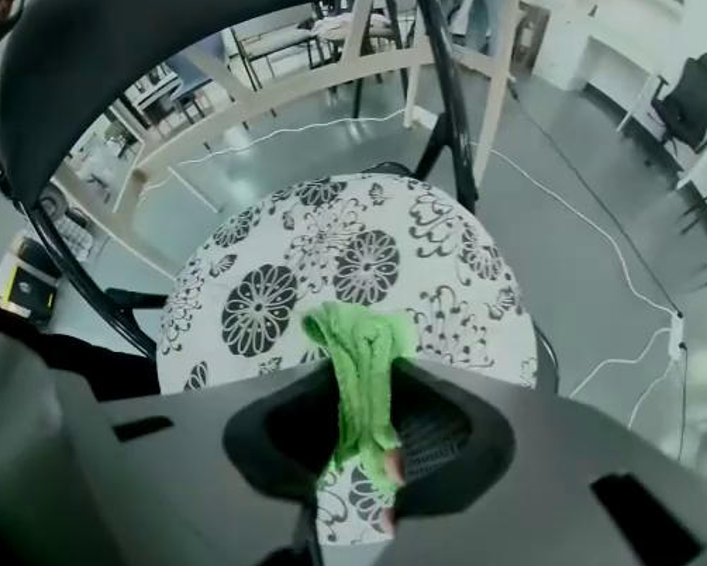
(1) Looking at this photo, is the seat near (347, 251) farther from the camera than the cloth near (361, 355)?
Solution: yep
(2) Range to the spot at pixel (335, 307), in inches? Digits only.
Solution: 4.3
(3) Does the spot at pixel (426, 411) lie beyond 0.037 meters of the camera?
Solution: yep
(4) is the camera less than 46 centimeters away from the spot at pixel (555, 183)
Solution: nope
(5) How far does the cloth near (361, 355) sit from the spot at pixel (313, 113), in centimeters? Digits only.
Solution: 141.0
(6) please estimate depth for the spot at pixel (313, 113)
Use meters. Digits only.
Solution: 1.025
